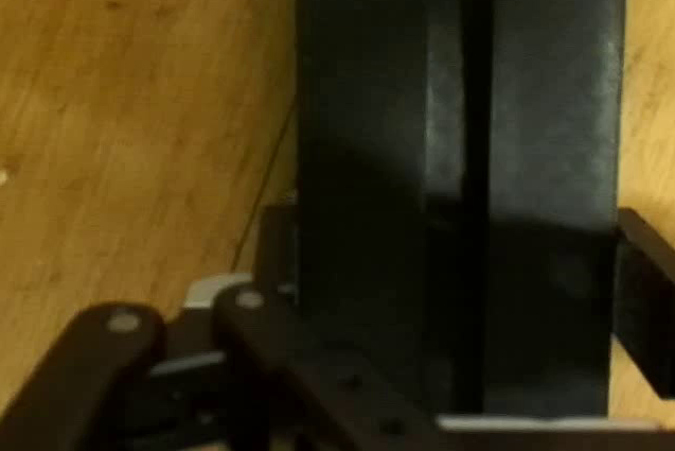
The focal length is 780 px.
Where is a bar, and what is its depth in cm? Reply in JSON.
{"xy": [527, 71], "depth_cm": 14.9}
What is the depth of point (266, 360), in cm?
10.4
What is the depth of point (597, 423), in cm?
9.6
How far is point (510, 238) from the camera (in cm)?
15.4
